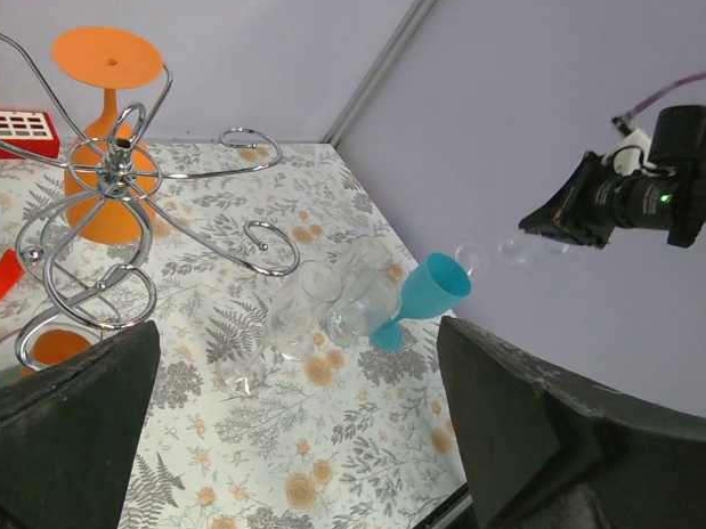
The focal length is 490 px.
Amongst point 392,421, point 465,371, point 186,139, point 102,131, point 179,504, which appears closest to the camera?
point 465,371

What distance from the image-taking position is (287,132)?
1034mm

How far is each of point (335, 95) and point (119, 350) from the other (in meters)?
0.98

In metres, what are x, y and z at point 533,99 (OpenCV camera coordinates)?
(0.296, -0.273, 0.843)

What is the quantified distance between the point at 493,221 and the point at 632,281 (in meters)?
0.24

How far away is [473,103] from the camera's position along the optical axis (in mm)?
912

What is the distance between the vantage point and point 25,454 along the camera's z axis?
0.07 metres

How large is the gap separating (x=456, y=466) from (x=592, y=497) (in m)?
0.72

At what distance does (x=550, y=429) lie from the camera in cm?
8.5

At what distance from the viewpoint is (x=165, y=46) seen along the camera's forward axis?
696 mm

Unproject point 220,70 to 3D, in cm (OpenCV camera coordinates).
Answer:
(-21.9, -32.0, 79.0)

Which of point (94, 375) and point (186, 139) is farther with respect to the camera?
point (186, 139)

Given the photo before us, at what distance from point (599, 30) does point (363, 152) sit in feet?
1.60

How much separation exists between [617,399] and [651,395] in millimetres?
840

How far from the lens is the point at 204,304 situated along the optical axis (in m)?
0.66

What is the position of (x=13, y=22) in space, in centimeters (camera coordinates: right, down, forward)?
(-40.8, -29.2, 54.9)

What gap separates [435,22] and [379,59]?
0.13 meters

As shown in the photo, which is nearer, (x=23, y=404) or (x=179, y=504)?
(x=23, y=404)

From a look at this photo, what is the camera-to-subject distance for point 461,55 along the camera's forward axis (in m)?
0.91

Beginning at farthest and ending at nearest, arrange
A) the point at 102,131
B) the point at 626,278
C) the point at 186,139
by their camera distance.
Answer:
the point at 186,139
the point at 626,278
the point at 102,131

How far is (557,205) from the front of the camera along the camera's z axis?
24.25 inches

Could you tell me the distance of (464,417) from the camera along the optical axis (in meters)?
0.13

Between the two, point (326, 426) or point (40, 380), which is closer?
point (40, 380)
